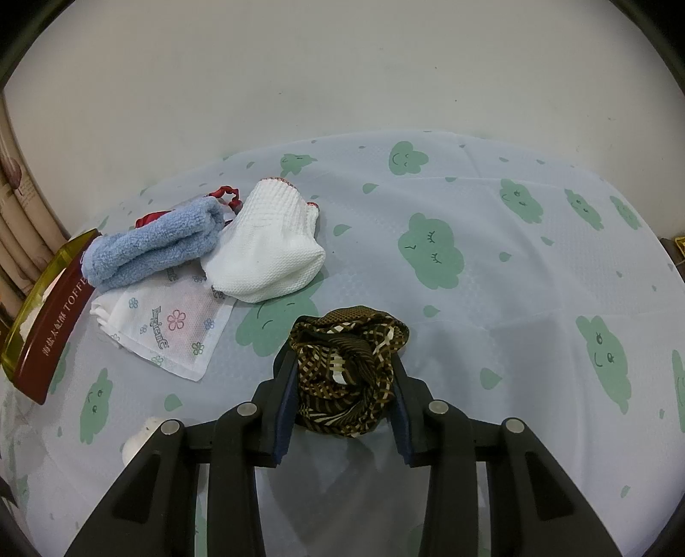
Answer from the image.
camera distance: the spot at column 397, row 414 less than the spot at column 502, row 226?
Yes
Looking at this photo, what's the depth of the spot at column 386, row 372, in centimeters? Answer in a sentence.
In camera coordinates, the spot at column 386, row 372 has a depth of 9.4 cm.
How far off is the spot at column 386, row 372 from the spot at column 445, row 276, in centimeters? Answer in a sentence.
The real-world distance between the spot at column 445, row 276 and the spot at column 386, row 372 is approximately 8.3 cm.
